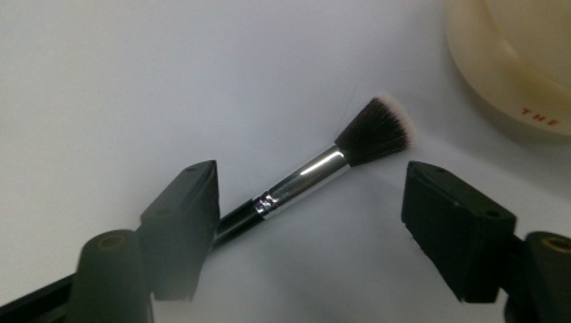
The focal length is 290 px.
Query: closer to camera: the surface at (15, 49) or the surface at (350, 241)?
(A) the surface at (350, 241)
(B) the surface at (15, 49)
Result: (A)
Query: the depth at the surface at (420, 141)?
(A) 0.359m
(B) 0.217m
(C) 0.594m
(D) 0.132m
Result: (D)
Query: Which of the surface at (173, 80) or the surface at (501, 139) is the shorter distance from the camera?
(A) the surface at (173, 80)
(B) the surface at (501, 139)
Result: (B)
Query: 0.08m: is the surface at (305, 221) farther than that from the camera?
(A) No
(B) Yes
Result: (B)
Query: How far does the surface at (532, 120) lie from the point of view of this shot?
(A) 0.064m
(B) 0.022m
(C) 0.038m
(D) 0.110m
Result: (D)
